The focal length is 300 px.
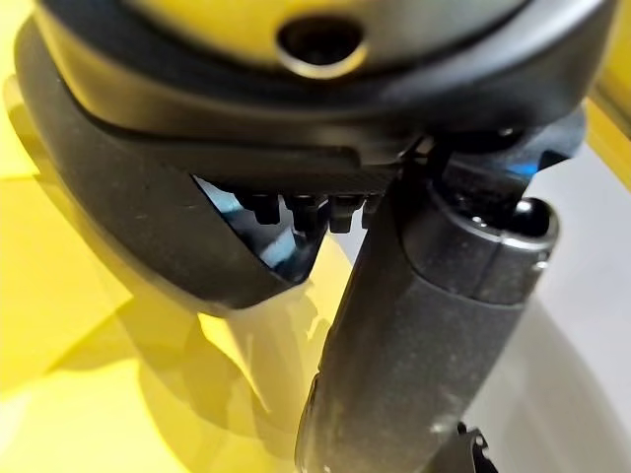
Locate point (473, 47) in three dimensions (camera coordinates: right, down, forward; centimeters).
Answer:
(2.2, -3.0, 4.4)

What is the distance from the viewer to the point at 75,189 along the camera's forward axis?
95 millimetres

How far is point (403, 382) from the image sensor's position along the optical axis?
0.064 m

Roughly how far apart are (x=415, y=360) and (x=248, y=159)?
0.176 feet

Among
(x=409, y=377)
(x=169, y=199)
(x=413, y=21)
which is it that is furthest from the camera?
(x=169, y=199)

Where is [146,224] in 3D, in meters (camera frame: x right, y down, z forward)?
(-0.059, -0.008, 0.098)

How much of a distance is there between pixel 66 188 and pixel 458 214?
119 millimetres

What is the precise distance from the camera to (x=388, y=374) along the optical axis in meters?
0.064

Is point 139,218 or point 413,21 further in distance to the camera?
point 139,218

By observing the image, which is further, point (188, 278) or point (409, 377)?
point (188, 278)

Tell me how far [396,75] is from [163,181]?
0.241ft

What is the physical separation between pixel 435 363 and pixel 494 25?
5.9 centimetres

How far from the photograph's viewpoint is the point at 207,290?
0.363 feet

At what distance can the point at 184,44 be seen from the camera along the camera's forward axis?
0.046m

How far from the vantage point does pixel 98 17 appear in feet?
0.139

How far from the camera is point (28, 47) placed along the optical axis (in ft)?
0.273

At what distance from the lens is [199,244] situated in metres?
0.103

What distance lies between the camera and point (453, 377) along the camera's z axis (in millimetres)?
64

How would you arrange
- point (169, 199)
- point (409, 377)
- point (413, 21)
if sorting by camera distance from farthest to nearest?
point (169, 199) > point (409, 377) > point (413, 21)

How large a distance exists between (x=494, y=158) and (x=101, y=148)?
99 mm

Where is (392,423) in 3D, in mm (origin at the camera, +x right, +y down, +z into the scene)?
(15, 40, 69)

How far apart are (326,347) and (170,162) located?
0.057 meters
